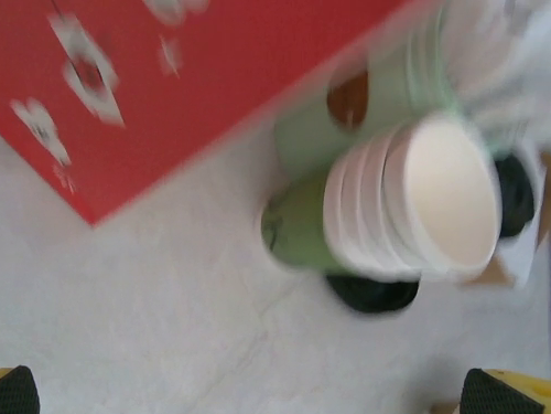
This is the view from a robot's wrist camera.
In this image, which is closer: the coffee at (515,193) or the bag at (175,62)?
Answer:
Should be the bag.
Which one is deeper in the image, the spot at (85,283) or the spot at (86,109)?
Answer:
The spot at (85,283).
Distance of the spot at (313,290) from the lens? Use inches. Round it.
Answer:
I'd estimate 15 inches.
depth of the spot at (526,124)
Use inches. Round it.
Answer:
It's 10 inches away.
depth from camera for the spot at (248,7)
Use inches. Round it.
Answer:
The spot at (248,7) sits about 4 inches away.
